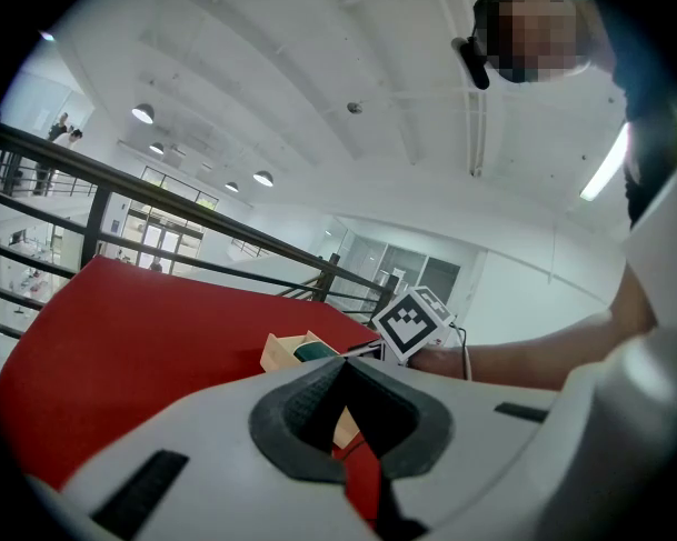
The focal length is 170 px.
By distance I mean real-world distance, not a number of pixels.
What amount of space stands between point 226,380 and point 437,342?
3795 mm

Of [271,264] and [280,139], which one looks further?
[280,139]

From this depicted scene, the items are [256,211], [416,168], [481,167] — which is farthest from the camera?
[256,211]

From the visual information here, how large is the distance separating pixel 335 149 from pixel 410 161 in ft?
6.120

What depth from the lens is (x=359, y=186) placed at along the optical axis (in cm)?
348.0

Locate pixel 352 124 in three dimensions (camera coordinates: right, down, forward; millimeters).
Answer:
(270, -2916, 2711)

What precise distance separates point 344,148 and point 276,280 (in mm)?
3838

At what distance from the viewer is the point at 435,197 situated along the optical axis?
2.540 metres

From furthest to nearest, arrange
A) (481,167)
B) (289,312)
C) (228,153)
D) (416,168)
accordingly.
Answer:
(228,153) > (416,168) > (481,167) > (289,312)

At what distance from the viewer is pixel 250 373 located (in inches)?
11.26

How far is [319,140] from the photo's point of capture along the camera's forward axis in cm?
338.2

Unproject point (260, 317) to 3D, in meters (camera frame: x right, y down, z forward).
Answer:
(-0.276, 0.165, 0.552)

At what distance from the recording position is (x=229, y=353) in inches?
12.17

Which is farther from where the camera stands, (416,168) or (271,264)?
(416,168)

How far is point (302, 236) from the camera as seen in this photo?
436.8 cm

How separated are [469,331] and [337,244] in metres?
4.280

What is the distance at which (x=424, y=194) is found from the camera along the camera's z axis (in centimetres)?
265.9

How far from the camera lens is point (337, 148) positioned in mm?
3499

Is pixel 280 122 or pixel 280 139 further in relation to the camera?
pixel 280 139

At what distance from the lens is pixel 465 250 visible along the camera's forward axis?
3536 mm

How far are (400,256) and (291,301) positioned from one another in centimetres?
442.3

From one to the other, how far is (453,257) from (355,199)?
9.377 ft

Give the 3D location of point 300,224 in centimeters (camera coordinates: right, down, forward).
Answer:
(-105.2, -126.9, 450.5)
